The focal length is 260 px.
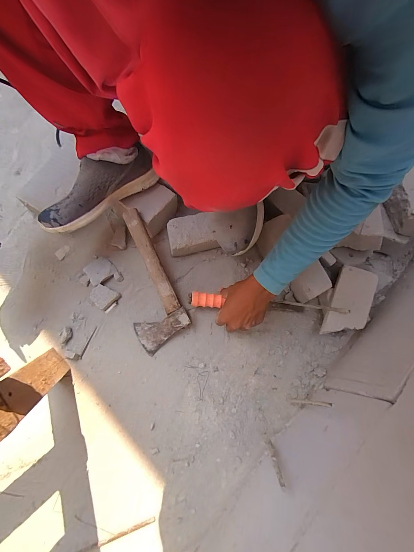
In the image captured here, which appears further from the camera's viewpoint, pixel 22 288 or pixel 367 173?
pixel 22 288

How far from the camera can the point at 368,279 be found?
53.7cm

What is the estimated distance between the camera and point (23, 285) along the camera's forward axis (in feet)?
2.021

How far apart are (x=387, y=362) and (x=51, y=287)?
0.695 meters

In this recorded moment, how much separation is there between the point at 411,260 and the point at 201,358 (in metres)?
0.559

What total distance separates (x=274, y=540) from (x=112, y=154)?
0.644 m

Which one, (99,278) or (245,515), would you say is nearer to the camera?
(245,515)

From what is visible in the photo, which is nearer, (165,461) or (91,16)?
(91,16)

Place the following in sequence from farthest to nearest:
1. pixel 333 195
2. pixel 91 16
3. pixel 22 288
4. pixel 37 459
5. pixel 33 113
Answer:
pixel 33 113
pixel 22 288
pixel 37 459
pixel 333 195
pixel 91 16

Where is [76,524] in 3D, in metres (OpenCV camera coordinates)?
(-0.242, 0.462, 0.478)

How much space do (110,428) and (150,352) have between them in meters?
0.168

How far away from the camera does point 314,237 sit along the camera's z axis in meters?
0.393

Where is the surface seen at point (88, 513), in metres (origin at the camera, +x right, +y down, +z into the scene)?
(-0.223, 0.446, 0.483)

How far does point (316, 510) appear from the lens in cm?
29.8

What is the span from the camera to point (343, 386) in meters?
0.442

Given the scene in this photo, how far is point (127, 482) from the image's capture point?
1.649ft

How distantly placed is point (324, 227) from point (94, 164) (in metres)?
0.442

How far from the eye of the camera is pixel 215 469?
19.85 inches

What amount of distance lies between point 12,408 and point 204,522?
1.295 ft

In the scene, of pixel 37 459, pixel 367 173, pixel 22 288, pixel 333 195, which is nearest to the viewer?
pixel 367 173

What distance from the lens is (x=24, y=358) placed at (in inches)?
22.47

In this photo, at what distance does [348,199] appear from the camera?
1.119 ft

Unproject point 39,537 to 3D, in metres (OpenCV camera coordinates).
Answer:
(-0.307, 0.479, 0.472)
